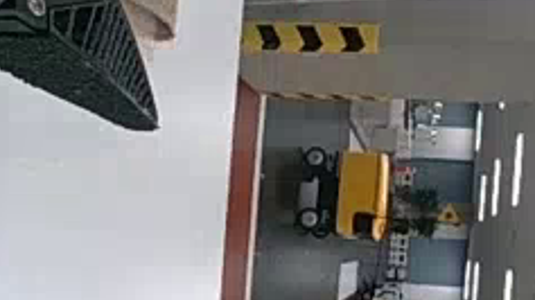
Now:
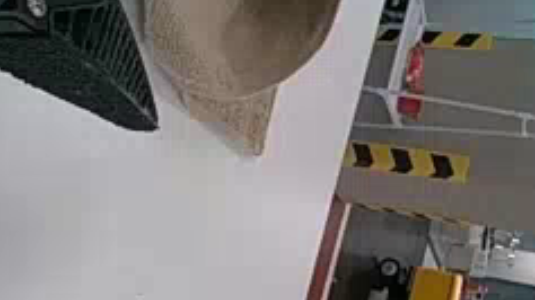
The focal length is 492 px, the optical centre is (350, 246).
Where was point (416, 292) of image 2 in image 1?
[345, 175]
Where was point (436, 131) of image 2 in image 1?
[341, 1]
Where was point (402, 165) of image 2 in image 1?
[311, 43]
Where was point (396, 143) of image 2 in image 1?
[301, 19]
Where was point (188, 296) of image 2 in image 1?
[114, 146]
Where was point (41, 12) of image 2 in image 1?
moved
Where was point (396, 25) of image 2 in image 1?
out of view
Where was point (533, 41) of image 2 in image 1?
out of view
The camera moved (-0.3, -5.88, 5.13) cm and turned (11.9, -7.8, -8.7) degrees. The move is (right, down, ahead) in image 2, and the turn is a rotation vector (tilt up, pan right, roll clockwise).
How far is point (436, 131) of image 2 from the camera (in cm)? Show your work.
Match in image 1: (341, 1)
Lens distortion: small
With the camera's turn undone = (341, 1) rotated by (-11.9, 7.8, 8.7) degrees = (434, 122)
Parallax in y = 122 - 131 = -9 px, too small to triangulate
Depth by eye ~ 221.6 cm
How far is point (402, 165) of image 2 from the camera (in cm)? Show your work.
Match in image 1: (311, 43)
Lens distortion: small
With the camera's turn undone = (311, 43) rotated by (-11.9, 7.8, 8.7) degrees = (400, 156)
Parallax in y = 156 - 165 = -9 px, too small to triangulate
Depth by eye ~ 229.2 cm
